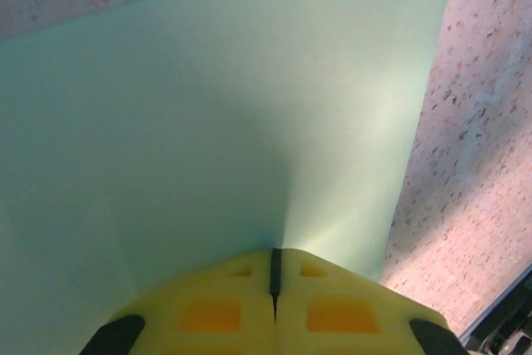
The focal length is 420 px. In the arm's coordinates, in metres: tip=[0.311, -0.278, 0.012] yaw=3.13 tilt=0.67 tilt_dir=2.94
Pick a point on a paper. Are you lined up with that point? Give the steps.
Paper: pixel (133, 145)
Going straight down, the gripper lands at: (269, 265)
Error right in the image ~ -0.023 m
Error up in the image ~ 0.046 m
Image right, in the arm's axes = (cos(yaw), sin(yaw)) = (cos(3.13), sin(3.13)) = (-1.000, 0.012)
Image up, in the arm's axes = (-sin(yaw), cos(yaw)) = (-0.012, -1.000)
Move = error right * image right + error up * image up = -0.023 * (-1.000, 0.012) + 0.046 * (-0.012, -1.000) = (0.022, -0.046) m
Goal = tip + move = (0.311, -0.278) + (0.022, -0.046) = (0.333, -0.324) m
Length of the move = sqrt(0.022**2 + (-0.046)**2) = 0.051 m
Lined up (within 0.02 m)? 0.051 >= 0.02, so no
